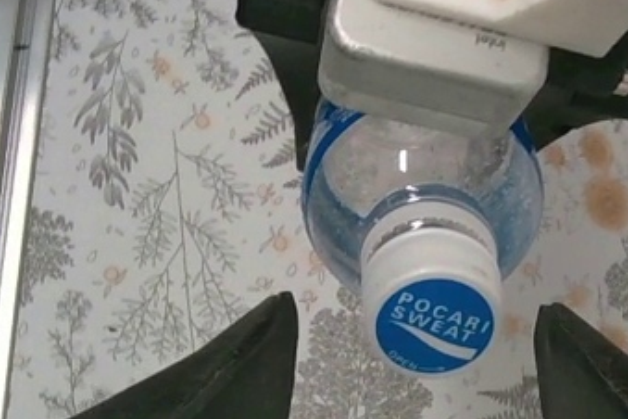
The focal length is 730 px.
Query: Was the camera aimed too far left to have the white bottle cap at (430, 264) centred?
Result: Yes.
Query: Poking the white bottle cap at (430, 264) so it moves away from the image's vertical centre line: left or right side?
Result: Left.
